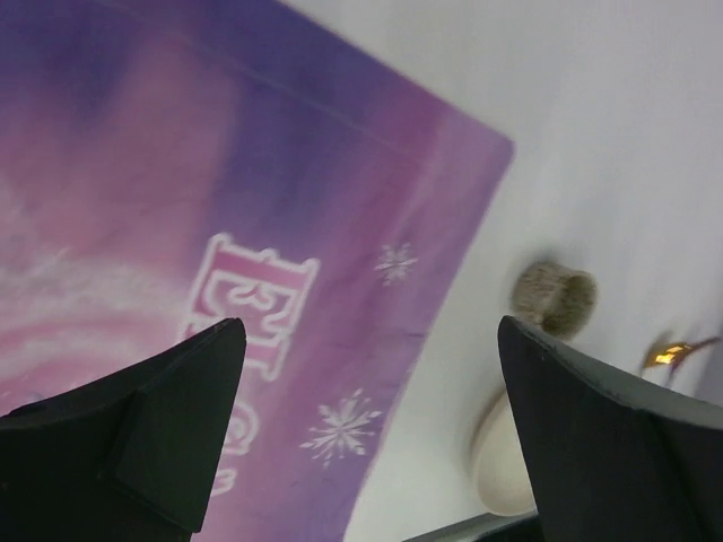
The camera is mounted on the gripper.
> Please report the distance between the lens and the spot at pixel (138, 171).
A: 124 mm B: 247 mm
B
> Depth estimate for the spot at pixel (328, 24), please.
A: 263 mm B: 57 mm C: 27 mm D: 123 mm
A
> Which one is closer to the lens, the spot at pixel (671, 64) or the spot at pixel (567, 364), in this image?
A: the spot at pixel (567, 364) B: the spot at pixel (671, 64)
A
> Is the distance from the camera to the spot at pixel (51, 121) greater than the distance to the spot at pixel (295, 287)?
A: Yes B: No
B
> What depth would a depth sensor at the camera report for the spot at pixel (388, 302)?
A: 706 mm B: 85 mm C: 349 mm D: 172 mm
C
